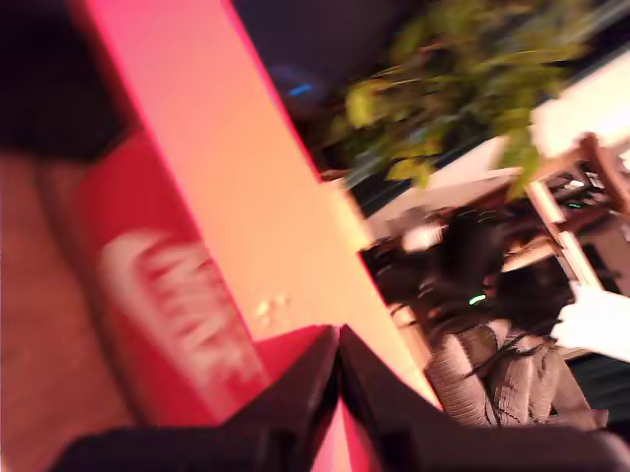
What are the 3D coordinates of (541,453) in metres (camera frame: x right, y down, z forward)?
(0.025, 0.025, 0.053)

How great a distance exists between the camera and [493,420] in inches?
95.83

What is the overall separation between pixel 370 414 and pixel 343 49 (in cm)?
50.2

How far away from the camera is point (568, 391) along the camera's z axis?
133.83 inches

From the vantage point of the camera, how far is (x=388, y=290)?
1.618 ft

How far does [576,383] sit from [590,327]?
3.603m

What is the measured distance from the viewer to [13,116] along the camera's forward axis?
1.186 feet

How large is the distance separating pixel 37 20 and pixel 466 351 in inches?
108.38

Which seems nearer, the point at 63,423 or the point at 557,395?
the point at 63,423

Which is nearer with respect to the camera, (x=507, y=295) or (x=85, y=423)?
(x=85, y=423)

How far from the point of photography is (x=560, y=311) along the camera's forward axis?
45.8cm

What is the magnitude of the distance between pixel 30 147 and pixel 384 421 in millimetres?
397

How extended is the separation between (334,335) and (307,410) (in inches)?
1.55

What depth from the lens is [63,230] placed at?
1.178ft

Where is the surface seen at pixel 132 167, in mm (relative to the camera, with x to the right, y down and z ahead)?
(-163, -65, 376)

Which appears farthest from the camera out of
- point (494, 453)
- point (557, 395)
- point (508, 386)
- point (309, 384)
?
point (557, 395)

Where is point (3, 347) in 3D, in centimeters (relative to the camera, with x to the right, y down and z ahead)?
(-21.2, 6.8, 29.3)

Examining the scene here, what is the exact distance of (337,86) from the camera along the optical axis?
577 mm

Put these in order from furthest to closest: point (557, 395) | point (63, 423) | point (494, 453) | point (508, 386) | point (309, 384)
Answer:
1. point (557, 395)
2. point (508, 386)
3. point (63, 423)
4. point (309, 384)
5. point (494, 453)

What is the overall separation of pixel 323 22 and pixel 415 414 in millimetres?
454

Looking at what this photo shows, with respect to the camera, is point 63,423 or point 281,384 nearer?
point 281,384

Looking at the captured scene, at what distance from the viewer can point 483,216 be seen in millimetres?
469

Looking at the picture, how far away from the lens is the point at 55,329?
1.060ft
